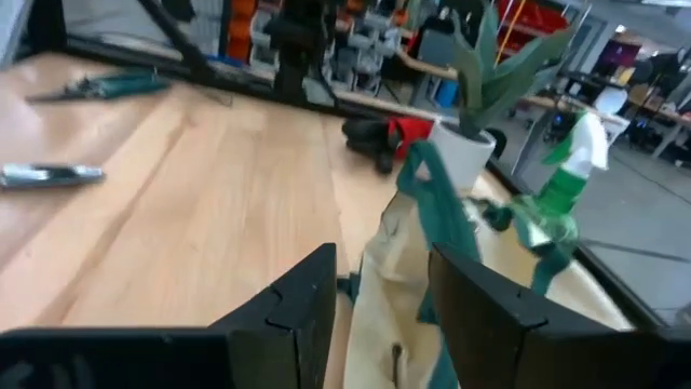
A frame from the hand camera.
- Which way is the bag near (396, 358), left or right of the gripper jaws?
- right
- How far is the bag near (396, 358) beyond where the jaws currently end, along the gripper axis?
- 74mm
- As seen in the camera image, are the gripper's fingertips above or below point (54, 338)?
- above
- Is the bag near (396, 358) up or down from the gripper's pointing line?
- down
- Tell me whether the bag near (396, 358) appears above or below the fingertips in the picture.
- below
